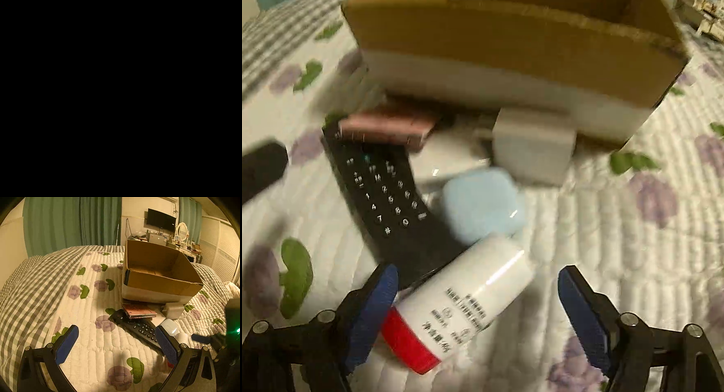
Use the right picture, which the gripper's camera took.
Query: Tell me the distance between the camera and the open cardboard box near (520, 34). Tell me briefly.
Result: Looks like 11.1 cm.
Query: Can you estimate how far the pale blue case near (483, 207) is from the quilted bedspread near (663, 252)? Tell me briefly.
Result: roughly 12.2 cm
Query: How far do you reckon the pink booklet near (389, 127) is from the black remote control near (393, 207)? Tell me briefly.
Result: Straight line: 5.4 cm.
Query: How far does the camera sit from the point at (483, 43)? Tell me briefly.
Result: 12.2 cm or so.
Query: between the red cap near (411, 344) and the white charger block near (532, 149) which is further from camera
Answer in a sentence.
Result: The white charger block is farther.
